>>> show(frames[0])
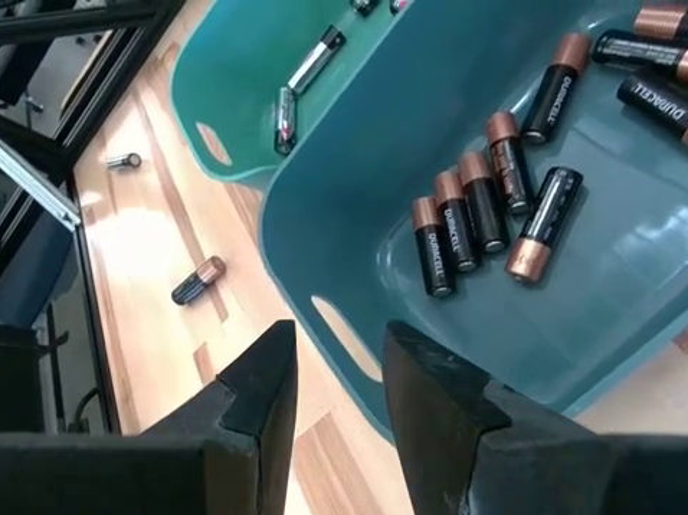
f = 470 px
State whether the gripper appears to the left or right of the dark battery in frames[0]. Left
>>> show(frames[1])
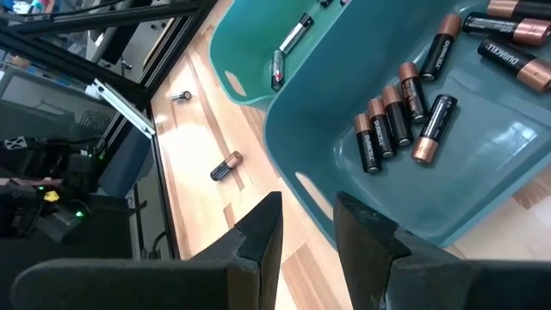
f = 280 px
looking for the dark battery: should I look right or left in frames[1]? Right
